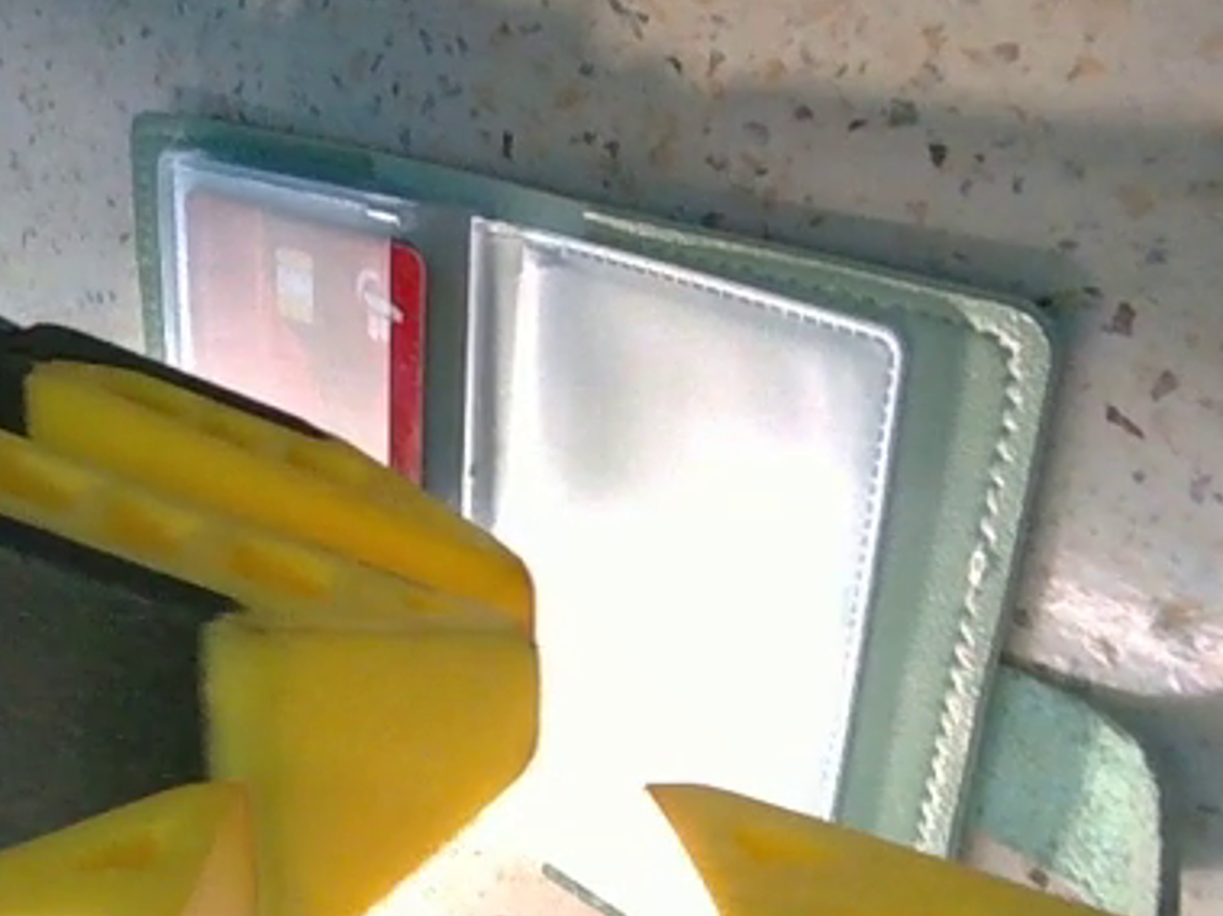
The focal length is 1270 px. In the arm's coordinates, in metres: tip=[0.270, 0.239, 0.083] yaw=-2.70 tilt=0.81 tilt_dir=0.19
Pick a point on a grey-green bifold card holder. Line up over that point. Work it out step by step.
Grey-green bifold card holder: pixel (753, 459)
Spot straight below the gripper: (880, 568)
Error right in the image ≈ -0.016 m
Error up in the image ≈ 0.009 m
Image right, in the arm's axes = (cos(yaw), sin(yaw)) = (cos(-2.70), sin(-2.70)) = (-0.904, -0.427)
Image up, in the arm's axes = (-sin(yaw), cos(yaw)) = (0.427, -0.904)
Move = error right · image right + error up · image up = -0.016 · (-0.904, -0.427) + 0.009 · (0.427, -0.904) = (0.018, -0.001) m
Target = tip + move = (0.270, 0.239) + (0.018, -0.001) = (0.288, 0.238) m
Distance to move = √(0.018² + (-0.001)²) = 0.018 m
Already lined up (within 0.02 m)? 0.018 < 0.02, so yes
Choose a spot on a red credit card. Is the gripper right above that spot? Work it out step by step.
Red credit card: pixel (301, 308)
Spot straight below the gripper: (880, 568)
Error right in the image ≈ -0.092 m
Error up in the image ≈ 0.016 m
Image right, in the arm's axes = (cos(yaw), sin(yaw)) = (cos(-2.70), sin(-2.70)) = (-0.904, -0.427)
Image up, in the arm's axes = (-sin(yaw), cos(yaw)) = (0.427, -0.904)
Move = error right · image right + error up · image up = -0.092 · (-0.904, -0.427) + 0.016 · (0.427, -0.904) = (0.090, 0.025) m
Target = tip + move = (0.270, 0.239) + (0.090, 0.025) = (0.360, 0.264) m
Distance to move = √(0.090² + 0.025²) = 0.093 m
Lined up (within 0.02 m)? 0.093 ≥ 0.02, so no
